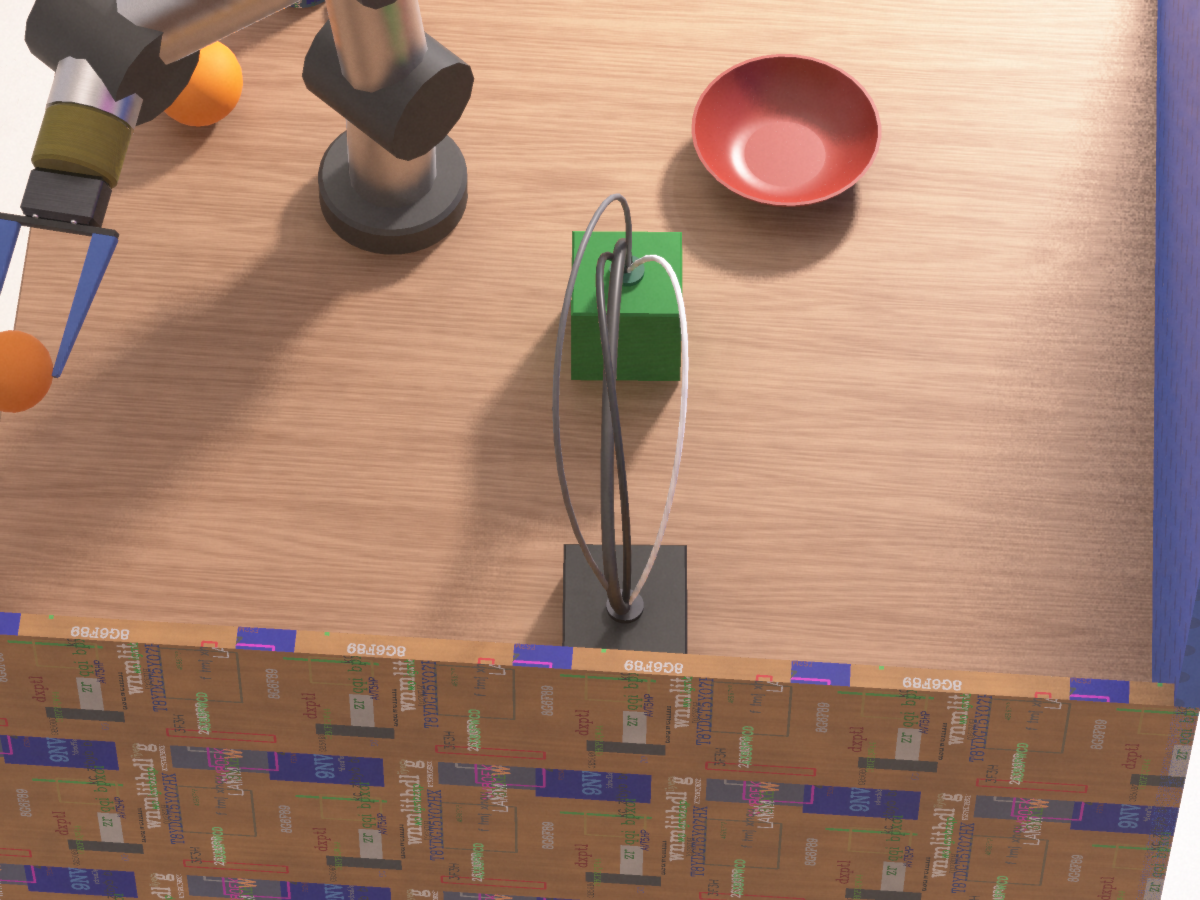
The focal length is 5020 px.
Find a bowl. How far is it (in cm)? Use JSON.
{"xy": [786, 130], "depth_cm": 435.6}
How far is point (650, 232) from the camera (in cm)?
417.9
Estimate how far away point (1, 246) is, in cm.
403.0
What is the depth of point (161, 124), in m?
4.361
